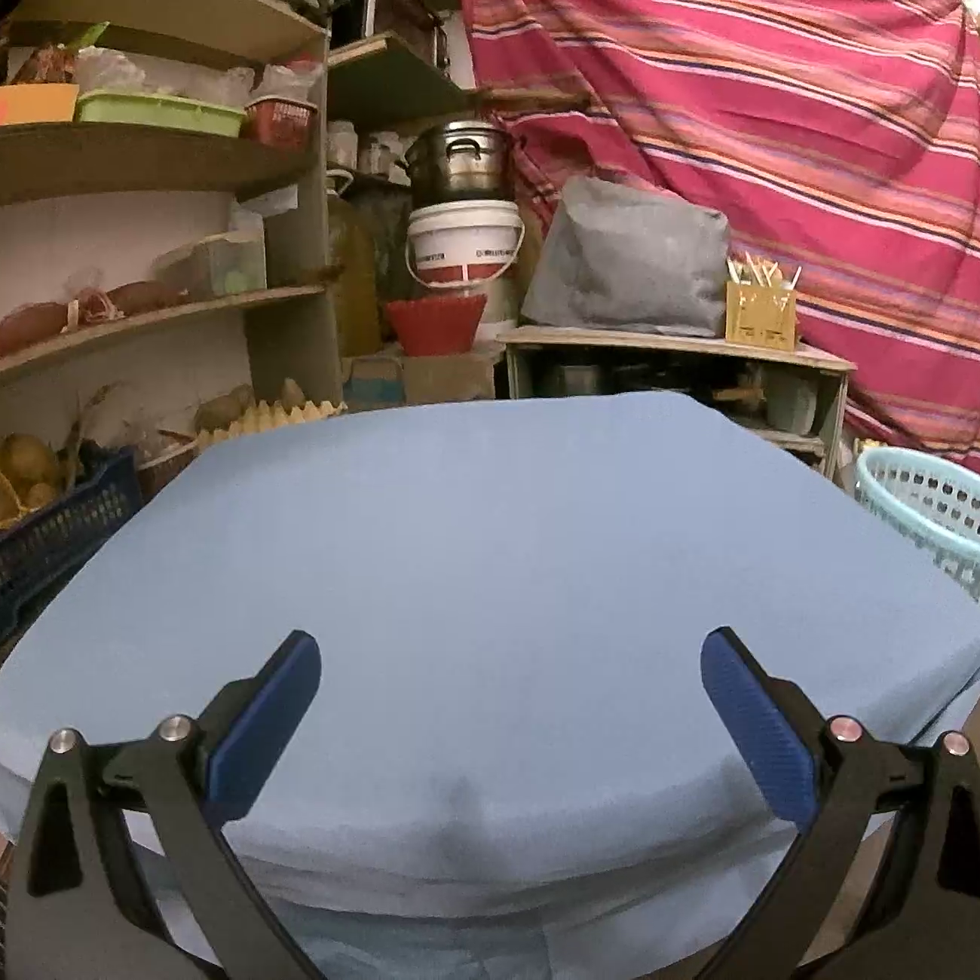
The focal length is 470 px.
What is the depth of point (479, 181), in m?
0.958
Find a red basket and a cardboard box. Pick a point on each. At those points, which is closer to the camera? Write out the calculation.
Red basket: pixel (437, 325), depth ≈ 91.7 cm
Cardboard box: pixel (760, 318), depth ≈ 79.9 cm
Compare the depths: 79.9 < 91.7
Answer: cardboard box
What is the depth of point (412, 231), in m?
1.049
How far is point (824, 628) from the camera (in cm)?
21.1
